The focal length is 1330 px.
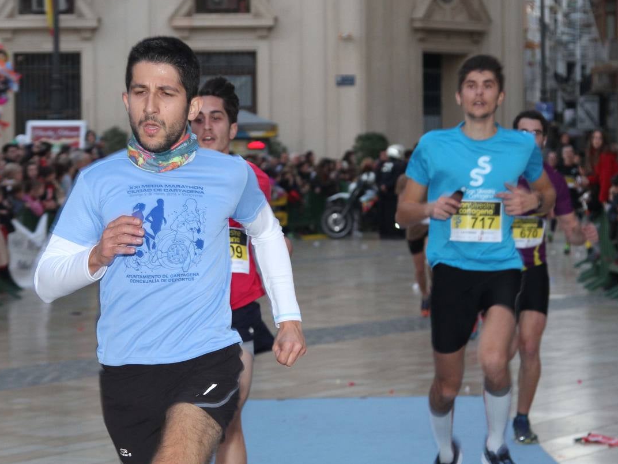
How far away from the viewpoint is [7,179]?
1779 centimetres

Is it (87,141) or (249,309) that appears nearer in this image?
(249,309)

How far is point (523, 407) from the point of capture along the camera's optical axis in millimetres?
7799

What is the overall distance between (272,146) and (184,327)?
1205 inches

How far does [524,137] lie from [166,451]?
3341 mm

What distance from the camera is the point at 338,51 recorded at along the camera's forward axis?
3669 cm

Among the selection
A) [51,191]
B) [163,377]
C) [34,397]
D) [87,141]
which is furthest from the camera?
[87,141]

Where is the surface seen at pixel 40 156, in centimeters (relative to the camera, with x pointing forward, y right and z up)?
(2023, -408, 114)

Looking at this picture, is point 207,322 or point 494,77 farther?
point 494,77

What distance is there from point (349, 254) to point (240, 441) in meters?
18.6

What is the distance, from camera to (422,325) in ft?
45.1

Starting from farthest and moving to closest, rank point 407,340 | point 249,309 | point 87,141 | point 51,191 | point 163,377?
point 87,141, point 51,191, point 407,340, point 249,309, point 163,377

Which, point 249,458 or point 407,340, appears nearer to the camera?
point 249,458

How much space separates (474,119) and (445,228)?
572 mm

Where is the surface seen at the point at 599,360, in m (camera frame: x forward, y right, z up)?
(11.06, 2.40, -1.07)

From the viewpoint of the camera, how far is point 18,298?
16904mm

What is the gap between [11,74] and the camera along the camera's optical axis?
19728 millimetres

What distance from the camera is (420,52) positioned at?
126ft

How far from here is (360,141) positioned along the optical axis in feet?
116

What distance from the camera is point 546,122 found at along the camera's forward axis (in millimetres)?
8195

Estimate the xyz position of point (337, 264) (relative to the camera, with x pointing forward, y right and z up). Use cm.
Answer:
(2189, 47, -52)

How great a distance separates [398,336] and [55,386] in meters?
3.92

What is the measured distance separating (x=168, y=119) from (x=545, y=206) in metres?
3.32
